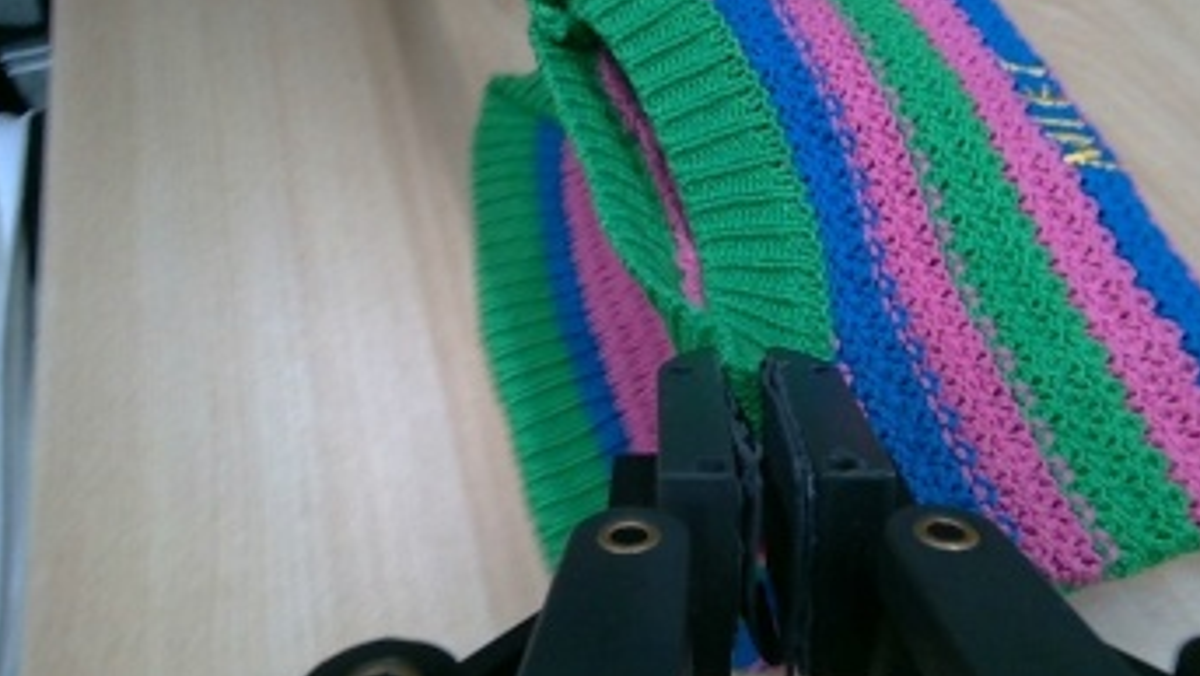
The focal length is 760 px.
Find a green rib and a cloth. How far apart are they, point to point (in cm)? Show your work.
Green rib: at (1117, 467), depth ≈ 10.9 cm
Cloth: at (799, 166), depth ≈ 13.9 cm
Gap across the image ≈ 6.5 cm
Depth gap = 13.9 - 10.9 = 3.0 cm
Distance = √(gap across the image² + depth gap²) = √(6.5² + 3.0²) = 7.2 cm
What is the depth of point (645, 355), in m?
0.161
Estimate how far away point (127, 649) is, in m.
0.139
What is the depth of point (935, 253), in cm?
13.0
